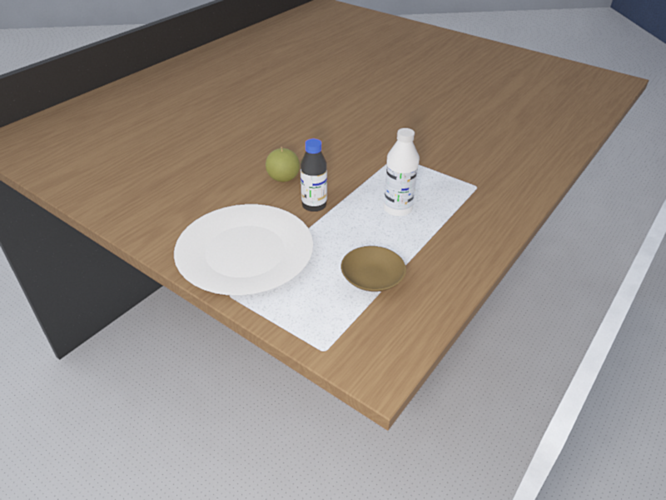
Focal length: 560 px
| the surface at [329, 489] z-depth | 1.495m |
| sensor-to-bottle @ [314, 177] distance | 1.064m |
| point-to-point distance the plate @ [243, 249]–the bottle @ [314, 177] | 0.192m |
| the surface at [277, 97] depth from viewpoint | 1.491m |
| depth to the plate @ [243, 249] | 1.024m |
| far object the surface at [249, 224] vs the surface at [187, 312] | The surface at [187, 312] |
